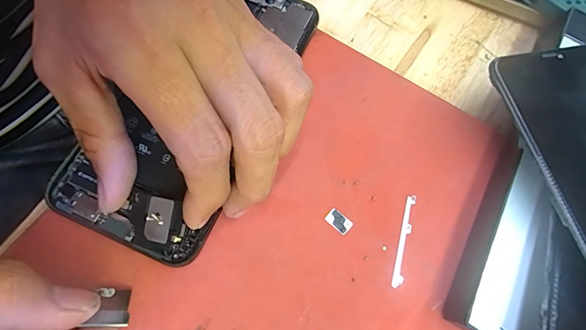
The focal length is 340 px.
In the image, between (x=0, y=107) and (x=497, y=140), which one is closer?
(x=497, y=140)

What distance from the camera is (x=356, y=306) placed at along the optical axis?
14.7cm

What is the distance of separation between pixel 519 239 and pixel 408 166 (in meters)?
0.06

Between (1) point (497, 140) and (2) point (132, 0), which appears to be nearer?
(2) point (132, 0)

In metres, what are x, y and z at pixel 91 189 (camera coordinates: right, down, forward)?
(-0.093, 0.012, 0.159)

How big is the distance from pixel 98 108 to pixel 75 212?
51 mm

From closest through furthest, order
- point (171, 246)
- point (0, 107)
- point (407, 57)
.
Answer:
point (171, 246) → point (407, 57) → point (0, 107)

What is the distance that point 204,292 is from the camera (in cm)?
14.9

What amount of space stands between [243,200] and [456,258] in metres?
0.10

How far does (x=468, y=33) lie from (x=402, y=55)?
0.04 m

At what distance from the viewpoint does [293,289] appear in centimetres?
14.9

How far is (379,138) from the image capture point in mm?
176

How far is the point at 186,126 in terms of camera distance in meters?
0.11

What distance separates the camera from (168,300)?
147 millimetres

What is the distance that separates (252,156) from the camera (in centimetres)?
12.1

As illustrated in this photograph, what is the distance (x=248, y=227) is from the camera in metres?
0.16

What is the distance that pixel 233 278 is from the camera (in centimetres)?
15.1

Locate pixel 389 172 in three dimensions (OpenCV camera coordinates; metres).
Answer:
(0.047, 0.004, 0.169)

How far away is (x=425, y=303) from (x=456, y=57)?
140 mm

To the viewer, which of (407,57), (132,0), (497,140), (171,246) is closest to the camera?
(132,0)

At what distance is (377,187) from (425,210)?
0.081 ft

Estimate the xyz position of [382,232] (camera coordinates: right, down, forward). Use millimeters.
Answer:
(41, 31, 158)

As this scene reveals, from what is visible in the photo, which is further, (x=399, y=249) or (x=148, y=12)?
(x=399, y=249)
